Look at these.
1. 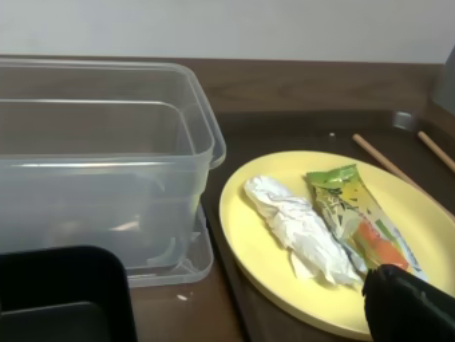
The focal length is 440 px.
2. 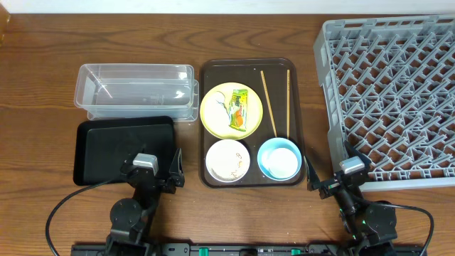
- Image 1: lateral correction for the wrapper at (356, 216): Right
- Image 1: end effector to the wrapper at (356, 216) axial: 20 centimeters
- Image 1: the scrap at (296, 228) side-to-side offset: Right 8 centimeters
